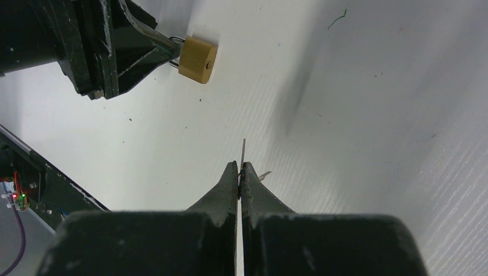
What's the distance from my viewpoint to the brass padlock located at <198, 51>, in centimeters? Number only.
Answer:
22.3
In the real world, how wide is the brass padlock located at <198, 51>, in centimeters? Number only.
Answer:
3.1
